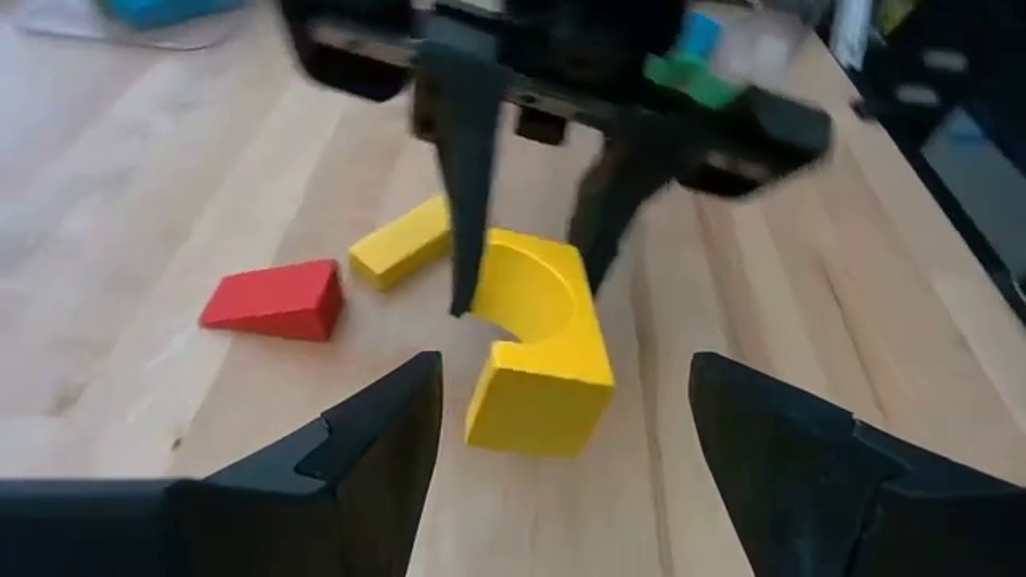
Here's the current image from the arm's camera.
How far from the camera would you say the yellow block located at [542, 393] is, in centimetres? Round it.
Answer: Maybe 12 centimetres.
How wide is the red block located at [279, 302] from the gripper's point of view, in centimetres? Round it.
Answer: It's about 3 centimetres across.
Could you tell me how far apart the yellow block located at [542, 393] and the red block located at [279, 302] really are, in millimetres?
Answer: I get 153 millimetres.
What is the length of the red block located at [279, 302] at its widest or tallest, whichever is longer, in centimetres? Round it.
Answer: I'd say 6 centimetres.
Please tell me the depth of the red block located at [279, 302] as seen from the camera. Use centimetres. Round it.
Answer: Looks like 23 centimetres.
